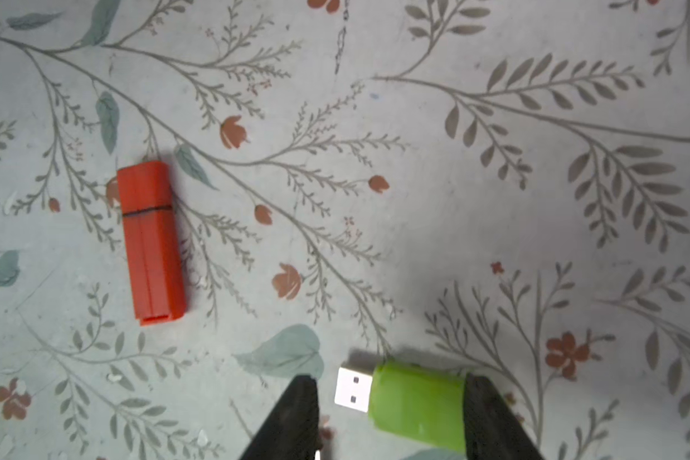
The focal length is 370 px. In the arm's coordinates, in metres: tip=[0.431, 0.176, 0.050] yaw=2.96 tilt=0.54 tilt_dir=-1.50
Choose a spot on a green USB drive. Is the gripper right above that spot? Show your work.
Green USB drive: at (409, 406)
Spot straight below the gripper: (407, 350)
Offset right in the image ≈ 0.002 m
Offset up in the image ≈ -0.014 m
Image right, in the arm's axes = (cos(yaw), sin(yaw)) = (cos(2.96), sin(2.96)) = (-0.984, 0.181)
Image up, in the arm's axes = (-sin(yaw), cos(yaw)) = (-0.181, -0.984)
Move = offset right × image right + offset up × image up = 0.002 × (-0.984, 0.181) + (-0.014) × (-0.181, -0.984) = (0.001, 0.014) m
New position = tip + move = (0.431, 0.176) + (0.001, 0.014) = (0.432, 0.190) m
Length of the move = √(0.001² + 0.014²) = 0.014 m
Lined up (within 0.02 m)? 0.014 < 0.02, so yes
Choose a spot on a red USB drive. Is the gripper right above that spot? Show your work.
Red USB drive: at (150, 242)
Spot straight below the gripper: (407, 350)
Offset right in the image ≈ -0.095 m
Offset up in the image ≈ 0.033 m
Image right, in the arm's axes = (cos(yaw), sin(yaw)) = (cos(2.96), sin(2.96)) = (-0.984, 0.181)
Image up, in the arm's axes = (-sin(yaw), cos(yaw)) = (-0.181, -0.984)
Move = offset right × image right + offset up × image up = -0.095 × (-0.984, 0.181) + 0.033 × (-0.181, -0.984) = (0.088, -0.050) m
New position = tip + move = (0.431, 0.176) + (0.088, -0.050) = (0.519, 0.126) m
Length of the move = √(0.088² + (-0.050)²) = 0.101 m
Lined up (within 0.02 m)? 0.101 ≥ 0.02, so no
